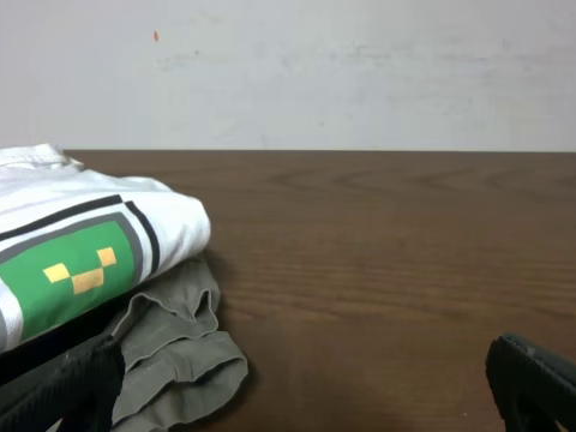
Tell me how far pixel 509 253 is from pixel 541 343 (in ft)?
0.39

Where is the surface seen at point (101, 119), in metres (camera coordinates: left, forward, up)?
(0.284, 0.607, 0.147)

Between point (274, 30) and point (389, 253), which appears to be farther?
point (274, 30)

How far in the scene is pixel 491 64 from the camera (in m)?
0.52

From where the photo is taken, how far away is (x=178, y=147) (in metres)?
0.62

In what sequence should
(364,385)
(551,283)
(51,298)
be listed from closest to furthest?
1. (51,298)
2. (364,385)
3. (551,283)

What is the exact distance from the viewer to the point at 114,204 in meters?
0.24

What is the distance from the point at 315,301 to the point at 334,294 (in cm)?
2.0

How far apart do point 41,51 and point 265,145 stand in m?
0.34

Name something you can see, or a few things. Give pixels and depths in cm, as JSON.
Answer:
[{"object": "green-and-blue pixel graphic", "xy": [35, 270], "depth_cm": 18.4}, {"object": "olive-khaki garment", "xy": [180, 359], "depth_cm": 22.5}]

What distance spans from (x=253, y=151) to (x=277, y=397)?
1.376 ft

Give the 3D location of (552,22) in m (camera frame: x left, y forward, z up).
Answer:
(-0.349, 0.492, 0.256)

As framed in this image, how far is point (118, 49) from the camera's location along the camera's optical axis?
0.55 m

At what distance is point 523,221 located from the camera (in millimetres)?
436

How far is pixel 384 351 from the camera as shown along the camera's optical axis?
11.53 inches

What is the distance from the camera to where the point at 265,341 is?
30.4 cm

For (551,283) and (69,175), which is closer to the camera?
(69,175)

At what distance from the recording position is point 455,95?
551 mm
